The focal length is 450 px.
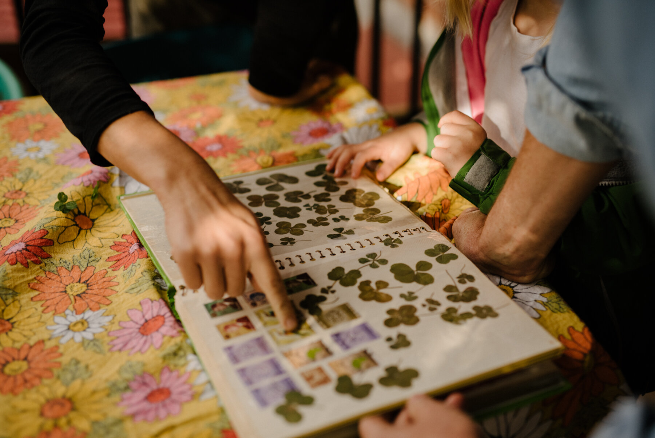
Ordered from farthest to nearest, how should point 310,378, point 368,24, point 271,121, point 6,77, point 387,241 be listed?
point 368,24 > point 6,77 > point 271,121 > point 387,241 > point 310,378

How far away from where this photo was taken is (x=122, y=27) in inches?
92.0

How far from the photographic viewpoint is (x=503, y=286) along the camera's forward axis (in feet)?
1.73

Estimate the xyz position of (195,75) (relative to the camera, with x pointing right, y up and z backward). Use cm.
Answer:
(-39, 42, -132)

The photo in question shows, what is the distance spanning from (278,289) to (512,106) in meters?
0.49

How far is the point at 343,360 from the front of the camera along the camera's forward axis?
0.38 metres

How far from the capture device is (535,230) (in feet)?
1.56

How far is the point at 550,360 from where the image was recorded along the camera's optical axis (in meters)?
0.41

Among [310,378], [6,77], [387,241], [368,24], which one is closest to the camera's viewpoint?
[310,378]

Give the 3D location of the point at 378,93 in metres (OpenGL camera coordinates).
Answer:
(0.22, 0.53, -1.91)

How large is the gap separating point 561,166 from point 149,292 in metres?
0.45

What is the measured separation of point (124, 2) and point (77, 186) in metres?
1.49

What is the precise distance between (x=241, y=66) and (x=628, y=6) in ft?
3.97

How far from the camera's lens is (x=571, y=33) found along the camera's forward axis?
357 millimetres

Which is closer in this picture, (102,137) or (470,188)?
(102,137)

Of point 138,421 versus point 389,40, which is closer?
point 138,421

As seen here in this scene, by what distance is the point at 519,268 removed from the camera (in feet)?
1.69

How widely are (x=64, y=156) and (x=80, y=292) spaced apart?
366 mm

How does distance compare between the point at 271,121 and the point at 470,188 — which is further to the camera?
the point at 271,121

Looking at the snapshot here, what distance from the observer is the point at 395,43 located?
10.4 feet

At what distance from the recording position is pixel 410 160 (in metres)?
0.75

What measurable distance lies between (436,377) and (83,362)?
1.07 feet

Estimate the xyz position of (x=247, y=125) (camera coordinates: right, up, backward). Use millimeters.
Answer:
(-158, 183, -891)
